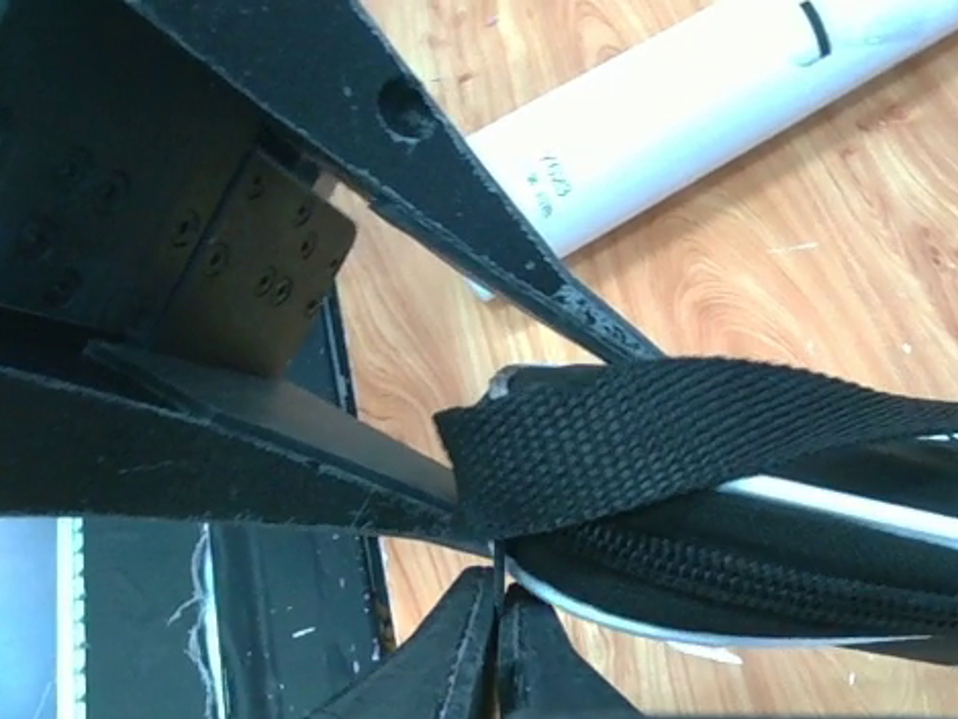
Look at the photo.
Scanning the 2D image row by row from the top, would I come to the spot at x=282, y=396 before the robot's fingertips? Yep.
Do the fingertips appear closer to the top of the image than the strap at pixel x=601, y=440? Nope.
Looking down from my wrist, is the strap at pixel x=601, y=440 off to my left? nope
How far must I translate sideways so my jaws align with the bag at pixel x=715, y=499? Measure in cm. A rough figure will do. 3 centimeters to the right to line up with the bag at pixel x=715, y=499.
